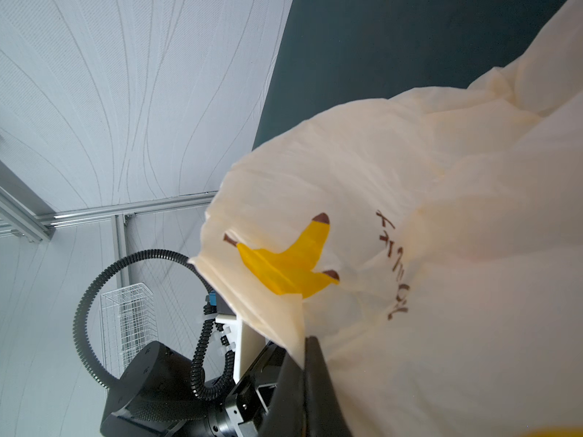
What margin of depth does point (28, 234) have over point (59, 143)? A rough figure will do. roughly 14 cm
